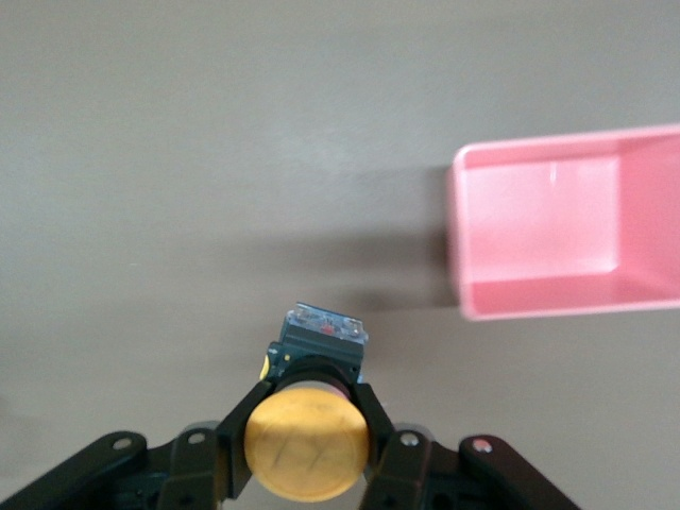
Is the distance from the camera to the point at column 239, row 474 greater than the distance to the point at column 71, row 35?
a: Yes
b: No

b

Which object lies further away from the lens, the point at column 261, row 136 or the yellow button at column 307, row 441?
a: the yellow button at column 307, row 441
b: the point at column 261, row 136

b

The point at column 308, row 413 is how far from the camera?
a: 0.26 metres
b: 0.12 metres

b

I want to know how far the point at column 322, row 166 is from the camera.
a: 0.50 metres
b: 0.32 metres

b

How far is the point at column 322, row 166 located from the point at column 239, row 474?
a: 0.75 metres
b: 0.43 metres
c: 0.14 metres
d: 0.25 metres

d

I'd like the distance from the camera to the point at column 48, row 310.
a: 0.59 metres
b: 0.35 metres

b

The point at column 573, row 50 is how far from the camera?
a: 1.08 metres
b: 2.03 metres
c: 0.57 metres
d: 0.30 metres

d

